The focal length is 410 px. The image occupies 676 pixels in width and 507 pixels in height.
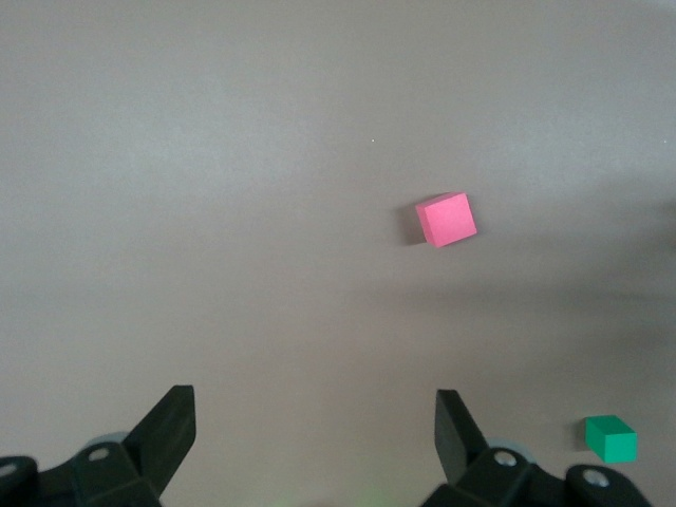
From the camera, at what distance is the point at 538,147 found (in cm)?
60.2

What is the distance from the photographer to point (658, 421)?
26.82 inches

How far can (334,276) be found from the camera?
630mm

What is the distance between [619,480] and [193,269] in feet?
1.983

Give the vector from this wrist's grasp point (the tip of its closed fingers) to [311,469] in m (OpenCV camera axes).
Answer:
(-0.041, 0.296, 0.525)

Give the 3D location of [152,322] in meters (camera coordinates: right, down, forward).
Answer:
(-0.295, 0.101, 0.638)

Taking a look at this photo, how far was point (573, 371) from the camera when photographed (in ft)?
2.176

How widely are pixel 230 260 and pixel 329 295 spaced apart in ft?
0.521

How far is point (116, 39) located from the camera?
564 millimetres

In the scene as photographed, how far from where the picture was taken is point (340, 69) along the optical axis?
1.894 feet

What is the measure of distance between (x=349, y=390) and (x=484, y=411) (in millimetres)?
228

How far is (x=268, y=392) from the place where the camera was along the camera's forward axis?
662 mm

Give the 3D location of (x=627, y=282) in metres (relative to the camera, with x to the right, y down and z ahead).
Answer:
(0.452, 0.039, 0.639)

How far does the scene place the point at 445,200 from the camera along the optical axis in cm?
55.5

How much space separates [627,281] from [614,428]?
234mm

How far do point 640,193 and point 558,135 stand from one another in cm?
15.9

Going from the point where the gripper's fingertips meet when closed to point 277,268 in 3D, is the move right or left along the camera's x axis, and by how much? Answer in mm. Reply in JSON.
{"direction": "left", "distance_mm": 87}

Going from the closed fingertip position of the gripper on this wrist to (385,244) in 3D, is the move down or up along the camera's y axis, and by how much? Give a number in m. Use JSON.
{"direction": "up", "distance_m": 0.083}

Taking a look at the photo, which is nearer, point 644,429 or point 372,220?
point 372,220

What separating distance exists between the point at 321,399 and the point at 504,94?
21.41 inches

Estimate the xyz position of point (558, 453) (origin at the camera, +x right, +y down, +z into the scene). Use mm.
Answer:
(369, 333, 689)

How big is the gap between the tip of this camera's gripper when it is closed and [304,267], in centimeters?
46.7

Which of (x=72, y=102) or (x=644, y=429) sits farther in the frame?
(x=644, y=429)

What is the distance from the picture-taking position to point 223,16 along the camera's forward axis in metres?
0.562
